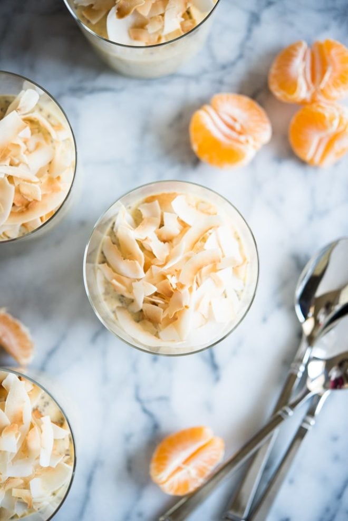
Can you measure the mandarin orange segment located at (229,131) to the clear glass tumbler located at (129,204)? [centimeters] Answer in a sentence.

The 3D distance between the mandarin orange segment located at (229,131) and the clear glass tumbler located at (129,204) comes to 8 centimetres.

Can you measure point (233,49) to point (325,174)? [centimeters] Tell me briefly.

The 3D distance between point (233,49) and point (325,174) comes to 9 centimetres.

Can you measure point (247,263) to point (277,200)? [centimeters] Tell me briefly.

The 3D distance between point (247,263) and point (277,200) comes to 6 centimetres.

